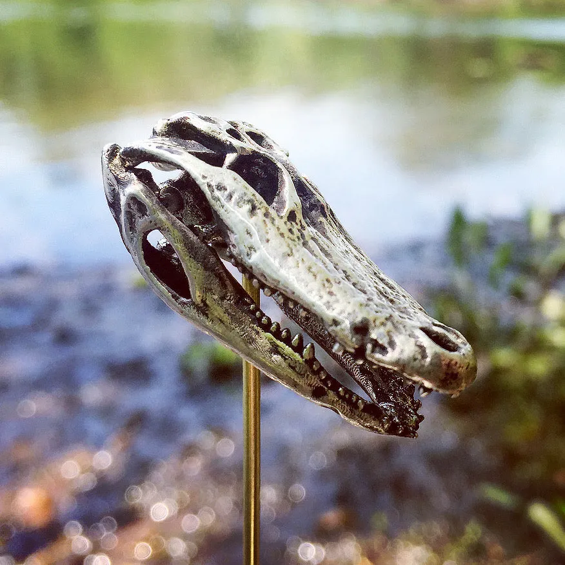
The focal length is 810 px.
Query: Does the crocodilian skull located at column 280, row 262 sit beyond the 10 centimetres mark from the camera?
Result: No
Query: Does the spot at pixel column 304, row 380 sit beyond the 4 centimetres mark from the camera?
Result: Yes
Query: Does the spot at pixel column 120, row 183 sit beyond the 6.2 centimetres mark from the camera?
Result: Yes
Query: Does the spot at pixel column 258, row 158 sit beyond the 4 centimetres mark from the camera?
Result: Yes
